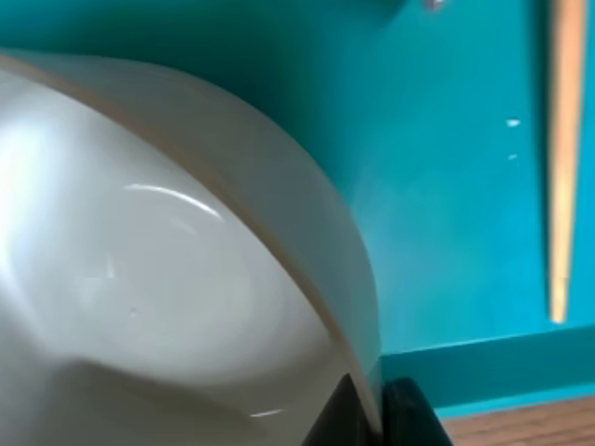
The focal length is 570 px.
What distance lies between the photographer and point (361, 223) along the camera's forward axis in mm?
152

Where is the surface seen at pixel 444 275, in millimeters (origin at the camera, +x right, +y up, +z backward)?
(43, -15, -159)

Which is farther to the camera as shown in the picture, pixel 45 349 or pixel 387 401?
pixel 45 349

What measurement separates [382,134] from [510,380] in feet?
0.273

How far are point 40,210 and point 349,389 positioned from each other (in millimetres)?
92

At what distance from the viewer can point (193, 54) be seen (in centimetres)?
13.4

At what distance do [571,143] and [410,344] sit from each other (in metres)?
0.075

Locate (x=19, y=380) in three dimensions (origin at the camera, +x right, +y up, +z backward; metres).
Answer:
(-0.065, -0.037, -0.146)

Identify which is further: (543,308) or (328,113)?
(543,308)

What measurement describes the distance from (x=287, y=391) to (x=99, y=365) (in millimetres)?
49

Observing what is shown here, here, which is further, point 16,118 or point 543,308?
point 543,308

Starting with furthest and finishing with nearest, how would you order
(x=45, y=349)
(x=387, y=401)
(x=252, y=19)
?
1. (x=45, y=349)
2. (x=252, y=19)
3. (x=387, y=401)

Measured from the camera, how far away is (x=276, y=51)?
0.133 meters

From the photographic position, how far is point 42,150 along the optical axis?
13.6 cm

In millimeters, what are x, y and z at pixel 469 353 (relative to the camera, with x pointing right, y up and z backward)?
(53, -40, -168)

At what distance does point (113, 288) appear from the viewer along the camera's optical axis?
149 millimetres

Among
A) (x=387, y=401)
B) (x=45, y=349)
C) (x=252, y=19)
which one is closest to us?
(x=387, y=401)

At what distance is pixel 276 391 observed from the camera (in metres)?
0.144

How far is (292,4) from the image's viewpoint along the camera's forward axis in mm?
129

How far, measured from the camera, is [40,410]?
146mm

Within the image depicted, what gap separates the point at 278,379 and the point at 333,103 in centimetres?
7.0

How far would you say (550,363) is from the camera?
0.162 m
